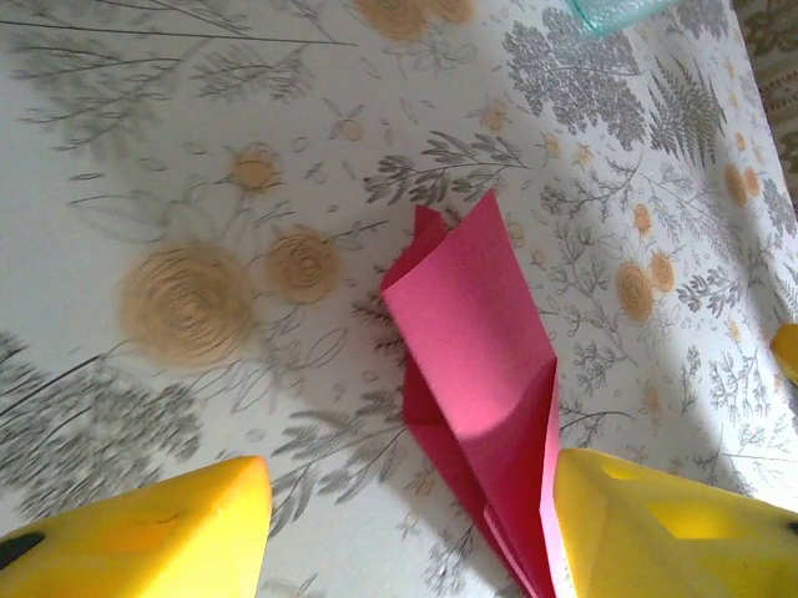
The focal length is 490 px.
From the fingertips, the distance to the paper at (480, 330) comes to eleven centimetres.
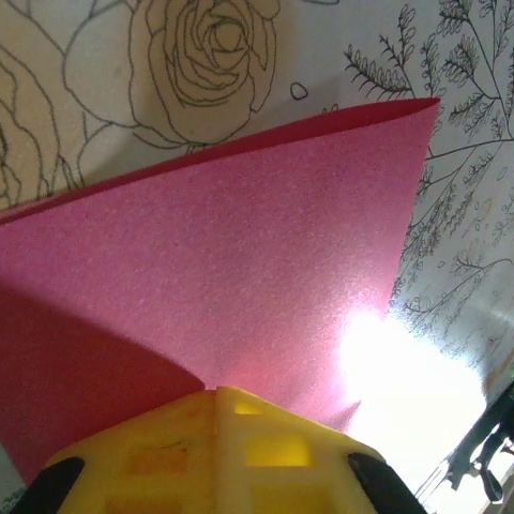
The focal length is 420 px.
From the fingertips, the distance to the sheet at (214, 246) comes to four centimetres.
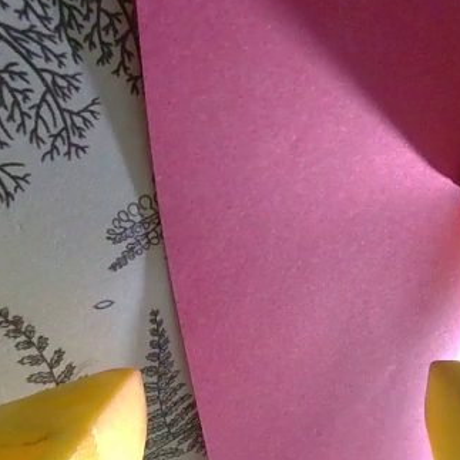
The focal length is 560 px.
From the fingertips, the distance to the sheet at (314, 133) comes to five centimetres.
